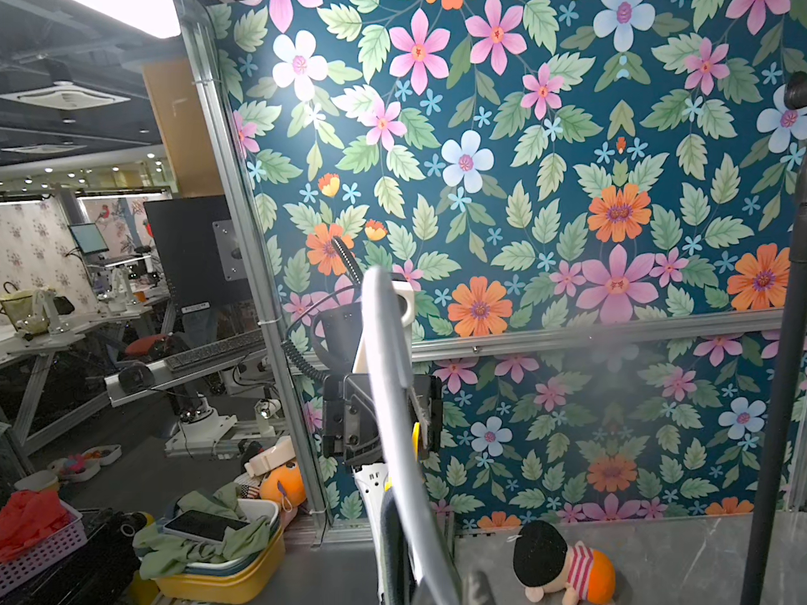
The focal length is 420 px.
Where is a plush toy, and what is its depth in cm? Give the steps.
Pixel: (548, 565)
Opposite edges: (513, 556), (615, 579)
Apparent span = sqrt((615 - 513)^2 + (579 - 556)^2) = 105 px
True span ≈ 17.2 cm
Distance = focal length * true span / apparent span = 420 * 17.2 / 105 = 68.8 cm
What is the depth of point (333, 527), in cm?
97.8
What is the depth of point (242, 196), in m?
0.726
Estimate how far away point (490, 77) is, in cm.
66.7
